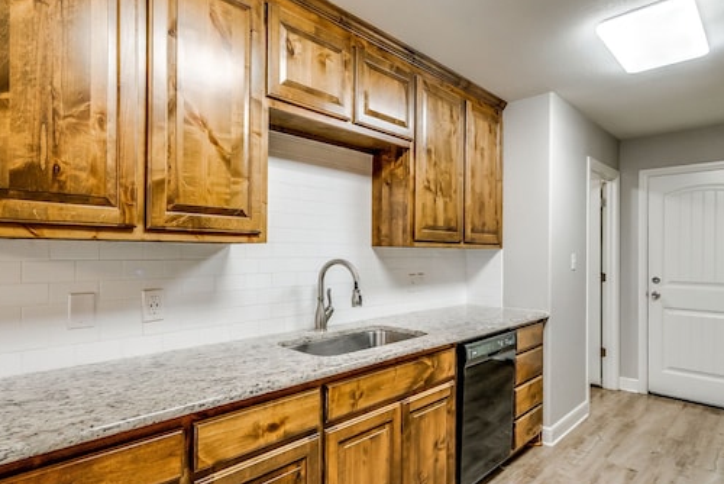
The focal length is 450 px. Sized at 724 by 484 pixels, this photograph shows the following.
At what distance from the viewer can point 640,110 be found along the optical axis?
3419 mm

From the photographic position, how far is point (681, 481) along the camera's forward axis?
2.56 meters

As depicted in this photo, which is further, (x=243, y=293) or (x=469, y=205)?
(x=469, y=205)

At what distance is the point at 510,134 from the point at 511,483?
2.31 metres

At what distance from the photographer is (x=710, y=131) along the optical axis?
383cm

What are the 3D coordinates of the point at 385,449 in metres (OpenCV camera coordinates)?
(0.10, 0.86, 1.82)

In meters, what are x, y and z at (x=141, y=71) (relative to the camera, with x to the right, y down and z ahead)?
(-0.70, -0.54, 1.44)

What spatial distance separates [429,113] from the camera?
264cm

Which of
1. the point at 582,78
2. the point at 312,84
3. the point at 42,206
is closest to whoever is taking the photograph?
the point at 42,206

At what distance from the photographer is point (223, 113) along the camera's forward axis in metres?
1.64

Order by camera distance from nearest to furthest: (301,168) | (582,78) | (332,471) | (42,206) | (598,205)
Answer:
(42,206), (332,471), (301,168), (582,78), (598,205)

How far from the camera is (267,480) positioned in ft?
4.61

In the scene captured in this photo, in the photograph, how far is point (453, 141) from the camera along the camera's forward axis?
2.83m

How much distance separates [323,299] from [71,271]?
113 cm

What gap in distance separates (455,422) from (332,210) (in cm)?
127

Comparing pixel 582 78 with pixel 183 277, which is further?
pixel 582 78

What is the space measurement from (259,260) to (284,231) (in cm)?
21

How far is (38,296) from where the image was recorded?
58.5 inches

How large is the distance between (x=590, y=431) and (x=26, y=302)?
11.6 ft

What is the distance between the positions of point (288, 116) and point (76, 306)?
3.61ft

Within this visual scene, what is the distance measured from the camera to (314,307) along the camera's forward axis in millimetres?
2349

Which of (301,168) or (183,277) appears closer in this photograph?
(183,277)

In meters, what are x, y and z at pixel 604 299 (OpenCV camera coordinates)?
(2.33, 0.55, 4.29)
